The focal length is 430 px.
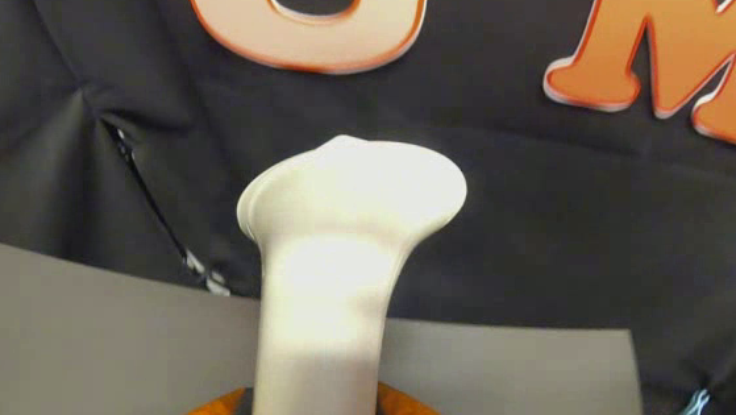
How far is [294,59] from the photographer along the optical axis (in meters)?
0.532

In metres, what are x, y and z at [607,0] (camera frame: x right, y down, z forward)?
(0.276, -0.258, 0.371)

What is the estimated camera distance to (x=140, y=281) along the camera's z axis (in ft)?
0.810

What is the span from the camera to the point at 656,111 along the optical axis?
1.470ft

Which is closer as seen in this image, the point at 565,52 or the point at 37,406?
the point at 37,406

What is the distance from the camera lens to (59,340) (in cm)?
20.3

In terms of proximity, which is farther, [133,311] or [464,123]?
[464,123]

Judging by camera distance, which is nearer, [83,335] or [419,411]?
[419,411]

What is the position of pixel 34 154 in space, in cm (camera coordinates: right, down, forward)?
(-52.5, -10.3, 53.6)

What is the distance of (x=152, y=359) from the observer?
0.669 ft

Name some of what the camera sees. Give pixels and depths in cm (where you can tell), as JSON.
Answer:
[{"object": "white garment steamer", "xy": [321, 307]}, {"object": "zip", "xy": [154, 208], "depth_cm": 78.2}]

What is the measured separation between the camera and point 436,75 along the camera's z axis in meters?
0.508

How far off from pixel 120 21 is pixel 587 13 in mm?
650

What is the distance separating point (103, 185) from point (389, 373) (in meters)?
0.702

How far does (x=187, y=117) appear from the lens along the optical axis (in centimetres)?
65.4

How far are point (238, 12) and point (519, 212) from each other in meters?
0.500

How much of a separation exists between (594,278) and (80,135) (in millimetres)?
915

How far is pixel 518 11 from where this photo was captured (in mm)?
423
